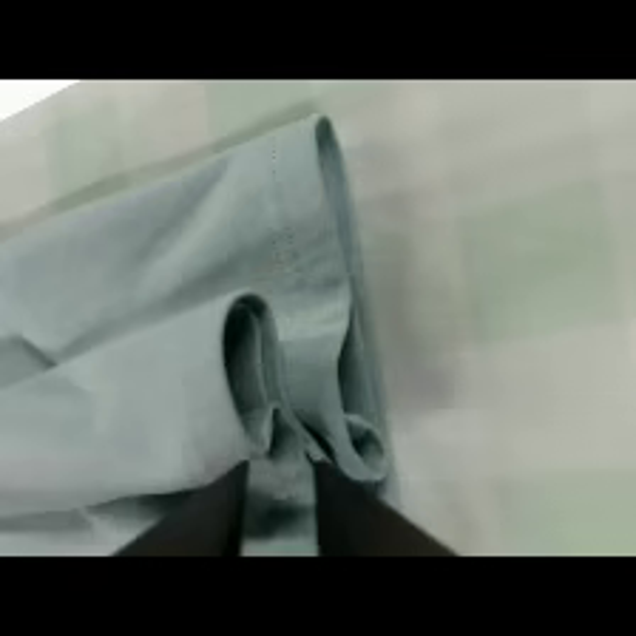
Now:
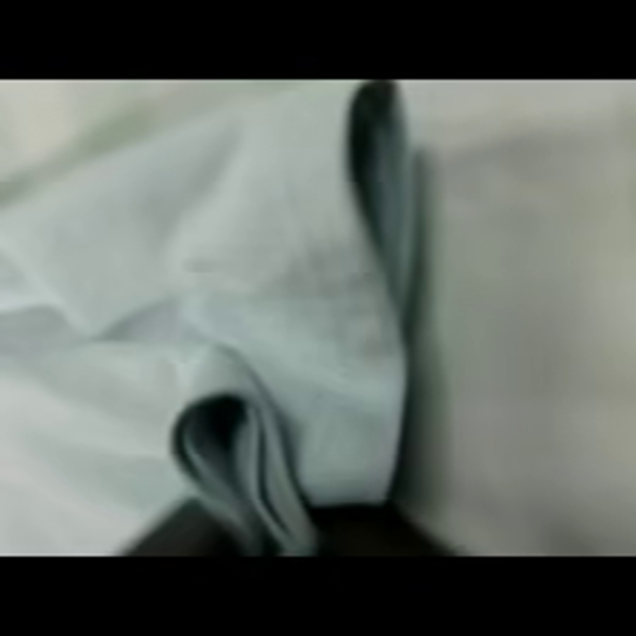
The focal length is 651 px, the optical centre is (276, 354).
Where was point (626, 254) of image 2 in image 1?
[476, 249]
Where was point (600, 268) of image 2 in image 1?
[463, 258]
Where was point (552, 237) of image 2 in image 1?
[436, 243]
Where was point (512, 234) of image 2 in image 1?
[412, 245]
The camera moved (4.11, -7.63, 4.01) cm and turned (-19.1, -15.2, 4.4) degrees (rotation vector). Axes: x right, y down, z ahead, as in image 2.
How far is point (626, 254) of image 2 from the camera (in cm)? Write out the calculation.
Match in image 1: (476, 249)
Lens distortion: small
With the camera's turn undone = (476, 249) rotated by (19.1, 15.2, -4.4) degrees = (712, -60)
Parallax in y = -60 - 254 = -314 px
Pixels from centre = -60 - 354 = -414 px
Depth = (focal length × move down - pixels from centre × move ahead) / parallax = (651 × (-7.63) - (-414) × 4.01) / (-314) = (-4967.13 - (-1660.14)) / (-314) = -3306.99 / (-314) = 10.5 cm
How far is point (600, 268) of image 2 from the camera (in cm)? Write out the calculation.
Match in image 1: (463, 258)
Lens distortion: small
With the camera's turn undone = (463, 258) rotated by (19.1, 15.2, -4.4) degrees = (693, -44)
Parallax in y = -44 - 268 = -312 px
Pixels from centre = -44 - 354 = -398 px
Depth = (focal length × move down - pixels from centre × move ahead) / parallax = (651 × (-7.63) - (-398) × 4.01) / (-312) = (-4967.13 - (-1595.98)) / (-312) = -3371.15 / (-312) = 10.8 cm
